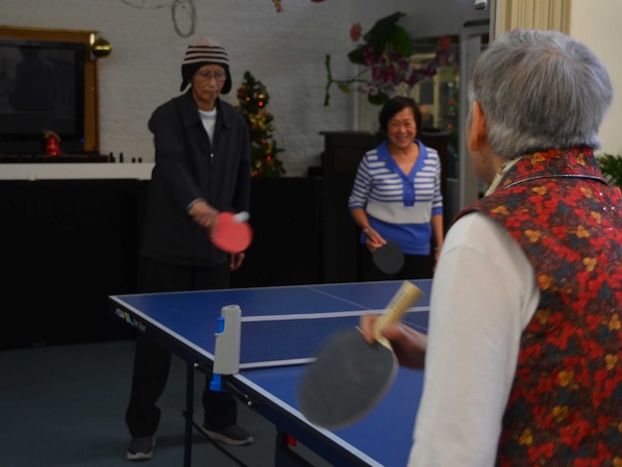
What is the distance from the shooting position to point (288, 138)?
9374 mm

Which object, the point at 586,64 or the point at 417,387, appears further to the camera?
the point at 417,387

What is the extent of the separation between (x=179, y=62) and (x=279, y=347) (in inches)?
243

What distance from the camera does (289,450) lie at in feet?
8.72

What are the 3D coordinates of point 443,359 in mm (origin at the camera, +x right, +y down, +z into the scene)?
(161, 153, 1244)

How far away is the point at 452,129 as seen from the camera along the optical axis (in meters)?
8.34

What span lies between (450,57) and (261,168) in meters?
1.77

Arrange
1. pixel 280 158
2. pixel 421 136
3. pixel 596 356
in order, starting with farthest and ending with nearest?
1. pixel 280 158
2. pixel 421 136
3. pixel 596 356

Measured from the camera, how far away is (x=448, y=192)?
8.13 metres

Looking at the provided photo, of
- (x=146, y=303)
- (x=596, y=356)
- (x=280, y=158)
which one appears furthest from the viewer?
(x=280, y=158)

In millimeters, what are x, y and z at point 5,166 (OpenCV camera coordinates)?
(-1846, -407, 6301)

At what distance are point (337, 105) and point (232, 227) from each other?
5919 millimetres

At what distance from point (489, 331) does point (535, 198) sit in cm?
20

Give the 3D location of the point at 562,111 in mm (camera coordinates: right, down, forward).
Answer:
(326, -158, 1323)

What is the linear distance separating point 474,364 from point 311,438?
0.97 meters

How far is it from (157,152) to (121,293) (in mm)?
2385

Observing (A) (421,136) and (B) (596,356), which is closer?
(B) (596,356)

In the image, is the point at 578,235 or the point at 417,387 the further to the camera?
the point at 417,387

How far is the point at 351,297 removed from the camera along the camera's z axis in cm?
377

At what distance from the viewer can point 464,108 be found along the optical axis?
805 cm

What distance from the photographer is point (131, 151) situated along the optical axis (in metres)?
8.61

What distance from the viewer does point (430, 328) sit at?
51.4 inches

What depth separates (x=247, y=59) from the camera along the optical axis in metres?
9.06
